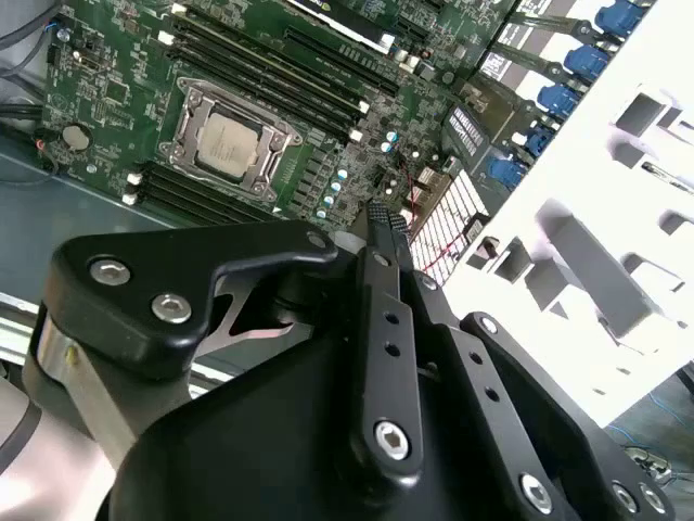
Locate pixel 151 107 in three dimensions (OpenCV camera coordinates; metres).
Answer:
(-0.141, -0.109, 0.311)

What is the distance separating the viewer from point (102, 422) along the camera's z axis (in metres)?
0.068

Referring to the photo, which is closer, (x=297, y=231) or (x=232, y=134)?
(x=297, y=231)

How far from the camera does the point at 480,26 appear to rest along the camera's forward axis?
0.274 m

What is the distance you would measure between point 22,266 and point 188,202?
13.2 cm

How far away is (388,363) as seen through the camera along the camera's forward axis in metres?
0.078

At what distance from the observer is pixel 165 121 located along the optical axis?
0.316m

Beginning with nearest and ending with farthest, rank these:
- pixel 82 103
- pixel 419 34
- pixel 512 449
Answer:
pixel 512 449 < pixel 419 34 < pixel 82 103

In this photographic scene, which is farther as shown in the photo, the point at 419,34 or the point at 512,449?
the point at 419,34

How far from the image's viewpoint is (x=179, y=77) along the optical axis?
298mm

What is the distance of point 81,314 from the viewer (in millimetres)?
68

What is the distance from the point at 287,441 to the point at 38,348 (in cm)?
5.2

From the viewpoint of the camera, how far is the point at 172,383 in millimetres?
72

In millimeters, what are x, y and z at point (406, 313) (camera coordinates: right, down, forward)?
(14, 12, 96)

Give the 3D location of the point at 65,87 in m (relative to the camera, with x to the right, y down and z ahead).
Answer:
(-0.201, -0.123, 0.305)

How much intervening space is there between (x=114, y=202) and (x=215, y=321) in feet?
0.932

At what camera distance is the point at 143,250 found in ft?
0.265

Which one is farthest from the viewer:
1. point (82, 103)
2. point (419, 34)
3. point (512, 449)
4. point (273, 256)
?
point (82, 103)

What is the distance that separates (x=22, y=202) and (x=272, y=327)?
27.5cm

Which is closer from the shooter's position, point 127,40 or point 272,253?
point 272,253

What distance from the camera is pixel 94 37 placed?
11.24 inches

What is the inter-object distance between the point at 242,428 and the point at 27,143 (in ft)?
1.242

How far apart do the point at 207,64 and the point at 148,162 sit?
0.304 ft
